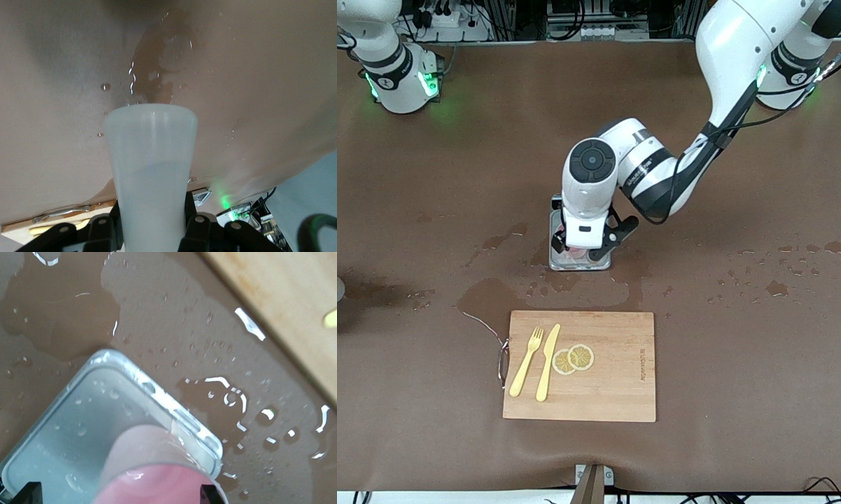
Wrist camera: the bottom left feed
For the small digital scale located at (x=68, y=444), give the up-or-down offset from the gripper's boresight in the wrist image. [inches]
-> 0.8 inches up
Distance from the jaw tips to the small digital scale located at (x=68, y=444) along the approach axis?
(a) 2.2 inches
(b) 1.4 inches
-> (a)
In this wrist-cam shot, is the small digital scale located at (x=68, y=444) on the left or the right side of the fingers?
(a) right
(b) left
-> (b)
